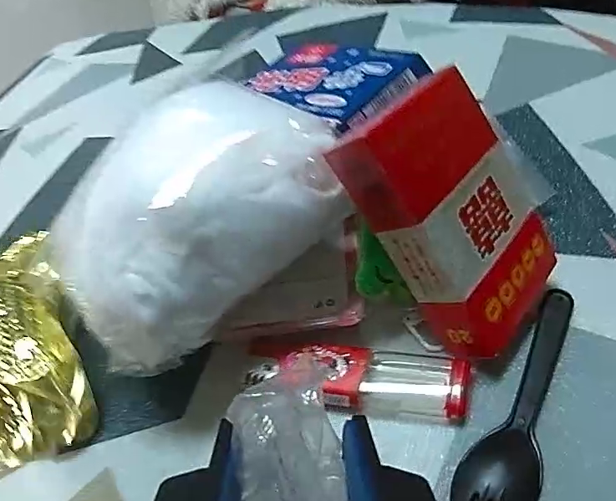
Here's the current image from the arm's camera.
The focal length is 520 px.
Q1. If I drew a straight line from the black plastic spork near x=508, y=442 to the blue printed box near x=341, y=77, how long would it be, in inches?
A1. 6.8 in.

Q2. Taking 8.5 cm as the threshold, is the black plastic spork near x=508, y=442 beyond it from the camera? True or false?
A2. True.

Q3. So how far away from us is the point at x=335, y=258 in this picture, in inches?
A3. 7.9 in.

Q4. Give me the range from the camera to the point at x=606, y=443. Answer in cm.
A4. 14.4 cm.

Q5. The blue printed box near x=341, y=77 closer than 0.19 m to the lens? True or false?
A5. False.

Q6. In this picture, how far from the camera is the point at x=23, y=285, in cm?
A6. 22.5 cm.

